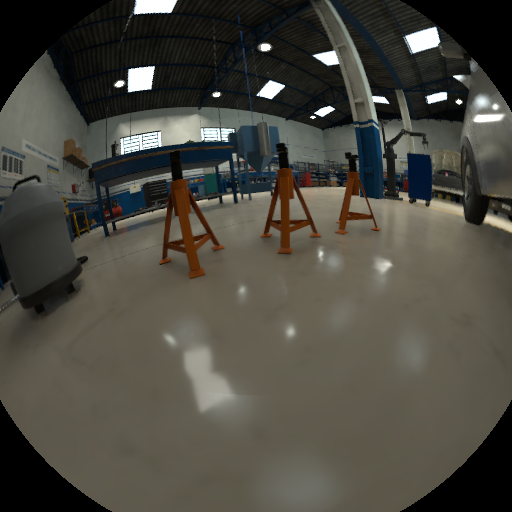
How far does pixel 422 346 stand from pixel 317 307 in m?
0.20

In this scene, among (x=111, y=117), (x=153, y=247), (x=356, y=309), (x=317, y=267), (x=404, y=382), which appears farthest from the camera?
(x=111, y=117)

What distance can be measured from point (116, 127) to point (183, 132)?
354.7 centimetres

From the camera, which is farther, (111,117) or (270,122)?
(270,122)

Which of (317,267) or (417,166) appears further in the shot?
(417,166)

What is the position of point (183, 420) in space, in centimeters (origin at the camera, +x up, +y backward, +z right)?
(-18.6, -12.6, -8.2)

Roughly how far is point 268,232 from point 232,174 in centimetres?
203.6

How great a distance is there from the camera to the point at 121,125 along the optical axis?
196.11 inches

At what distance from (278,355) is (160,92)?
31.881ft

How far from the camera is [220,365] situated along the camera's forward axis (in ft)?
0.68

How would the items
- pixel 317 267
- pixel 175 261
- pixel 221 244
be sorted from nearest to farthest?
pixel 317 267
pixel 175 261
pixel 221 244

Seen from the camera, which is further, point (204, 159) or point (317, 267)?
point (204, 159)

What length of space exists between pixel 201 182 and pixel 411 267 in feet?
28.41

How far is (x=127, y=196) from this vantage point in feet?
20.94

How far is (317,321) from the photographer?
0.876ft

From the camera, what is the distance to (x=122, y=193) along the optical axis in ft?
20.32

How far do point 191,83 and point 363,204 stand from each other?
885.3cm

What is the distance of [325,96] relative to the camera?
725.1cm

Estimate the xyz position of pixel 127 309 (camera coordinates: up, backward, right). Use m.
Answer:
(-0.127, -0.330, -0.305)

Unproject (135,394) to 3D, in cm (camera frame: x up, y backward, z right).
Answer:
(-18.6, -14.6, -16.2)

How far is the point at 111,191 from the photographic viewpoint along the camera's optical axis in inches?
229.89

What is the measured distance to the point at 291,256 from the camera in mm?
528

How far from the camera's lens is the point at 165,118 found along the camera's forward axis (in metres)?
6.09
